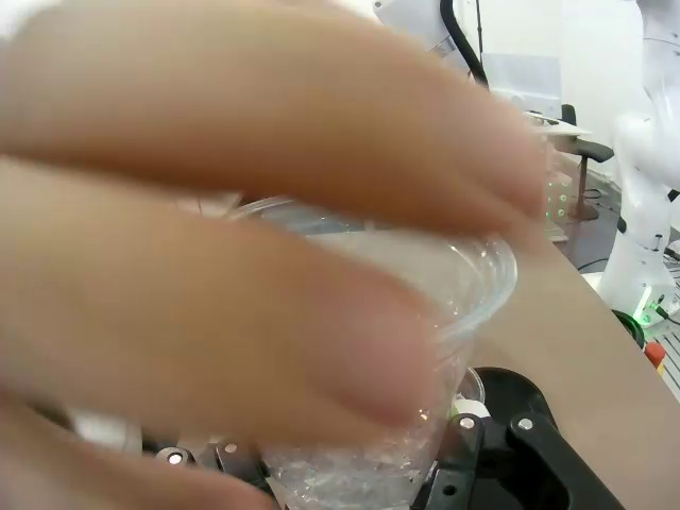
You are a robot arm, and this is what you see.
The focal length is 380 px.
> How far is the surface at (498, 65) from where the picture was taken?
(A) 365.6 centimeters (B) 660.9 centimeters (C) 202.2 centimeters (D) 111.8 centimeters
C
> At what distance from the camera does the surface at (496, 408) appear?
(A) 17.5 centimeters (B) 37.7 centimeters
B
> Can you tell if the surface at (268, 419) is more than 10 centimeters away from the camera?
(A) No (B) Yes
A
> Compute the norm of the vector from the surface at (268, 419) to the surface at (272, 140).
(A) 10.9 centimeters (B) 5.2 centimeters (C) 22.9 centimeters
B
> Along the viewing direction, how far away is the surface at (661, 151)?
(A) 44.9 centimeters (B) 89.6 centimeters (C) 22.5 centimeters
A
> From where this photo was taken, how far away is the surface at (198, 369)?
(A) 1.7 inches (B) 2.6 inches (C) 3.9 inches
B
